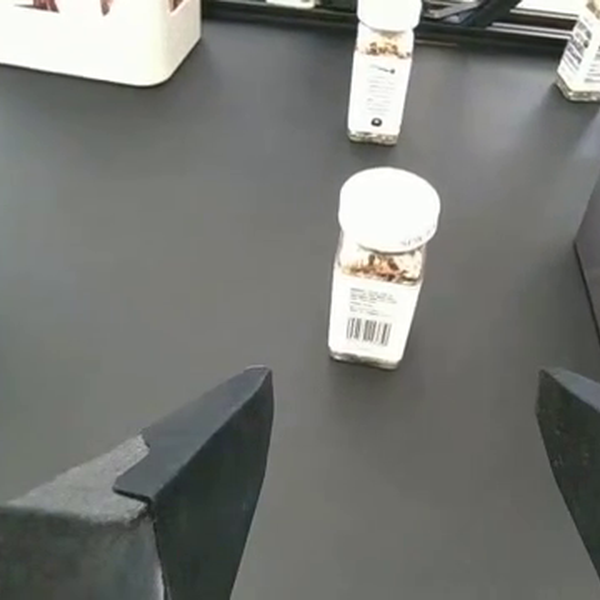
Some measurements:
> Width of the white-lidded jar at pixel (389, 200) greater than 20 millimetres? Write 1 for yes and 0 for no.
1
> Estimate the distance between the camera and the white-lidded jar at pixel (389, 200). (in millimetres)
roughly 244 millimetres
